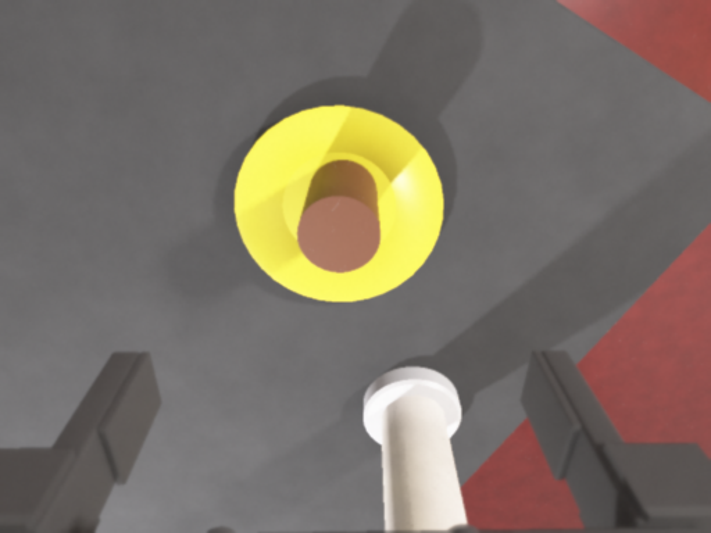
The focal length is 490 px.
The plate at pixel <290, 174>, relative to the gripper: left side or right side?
left
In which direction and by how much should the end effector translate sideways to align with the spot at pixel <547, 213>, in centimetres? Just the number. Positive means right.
15.5
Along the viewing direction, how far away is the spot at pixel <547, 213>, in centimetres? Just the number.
37.1
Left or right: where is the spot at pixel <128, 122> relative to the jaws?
left
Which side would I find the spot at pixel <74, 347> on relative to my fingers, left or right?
left
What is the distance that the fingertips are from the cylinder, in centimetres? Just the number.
17.9
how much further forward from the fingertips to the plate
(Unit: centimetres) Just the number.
25.3
